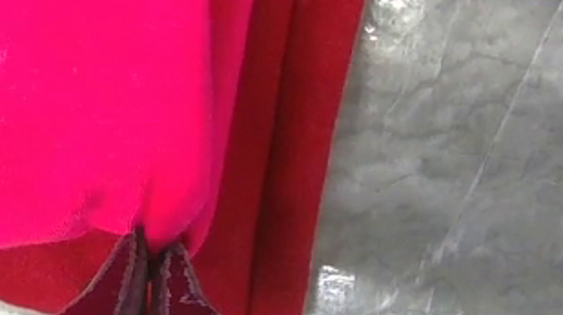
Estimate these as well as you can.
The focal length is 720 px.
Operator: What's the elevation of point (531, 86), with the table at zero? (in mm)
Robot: Its height is 0 mm.
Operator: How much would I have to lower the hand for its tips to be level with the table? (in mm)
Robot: The tips are 35 mm up.
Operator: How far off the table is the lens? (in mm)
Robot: The camera is at 164 mm.
